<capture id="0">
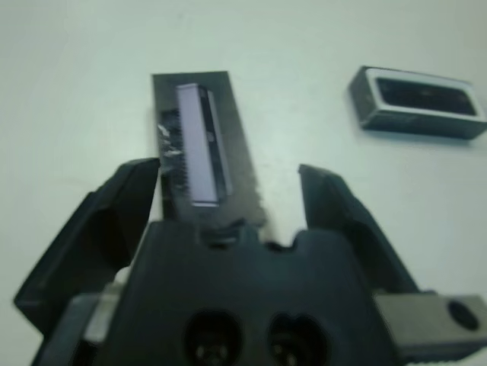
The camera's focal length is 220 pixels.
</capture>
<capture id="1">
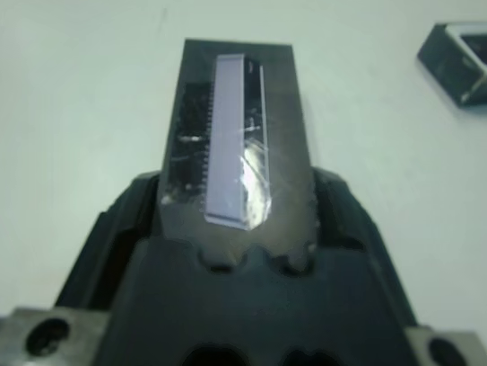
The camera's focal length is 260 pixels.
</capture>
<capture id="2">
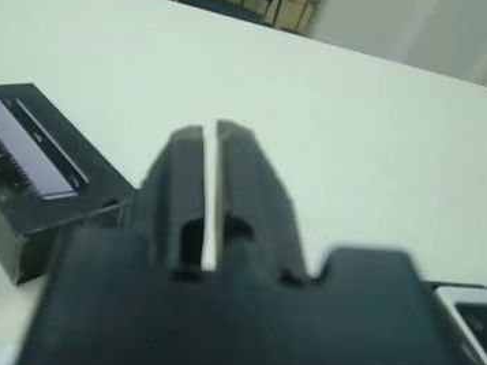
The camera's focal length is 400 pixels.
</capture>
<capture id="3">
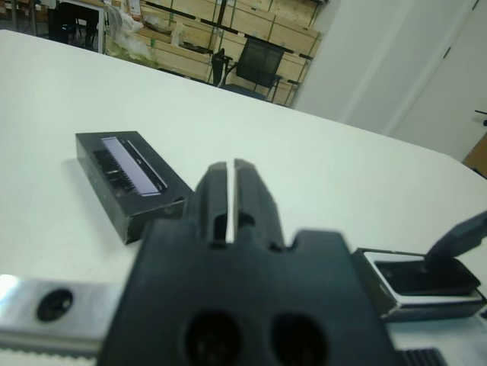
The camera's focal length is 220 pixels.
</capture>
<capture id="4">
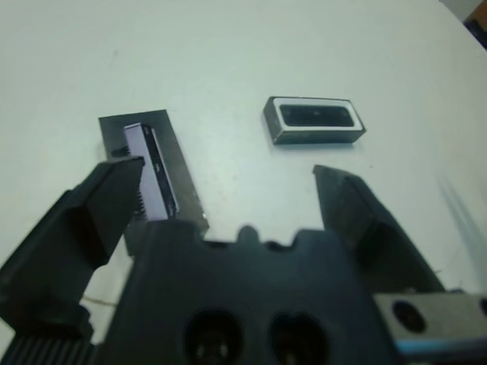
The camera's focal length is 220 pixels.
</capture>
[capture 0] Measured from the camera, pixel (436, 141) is 0.179m away.
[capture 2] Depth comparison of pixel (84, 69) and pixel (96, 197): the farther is pixel (84, 69).
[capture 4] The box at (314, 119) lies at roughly 0.236m from the camera.
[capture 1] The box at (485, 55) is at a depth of 0.173m.
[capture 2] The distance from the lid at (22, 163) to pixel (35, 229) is 0.040m.
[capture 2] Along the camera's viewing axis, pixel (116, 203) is 0.162m out.
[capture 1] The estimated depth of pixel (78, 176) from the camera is 0.150m.
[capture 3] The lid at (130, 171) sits 0.168m from the camera.
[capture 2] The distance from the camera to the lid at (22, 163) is 0.160m.
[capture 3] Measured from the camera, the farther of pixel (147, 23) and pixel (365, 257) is pixel (147, 23).
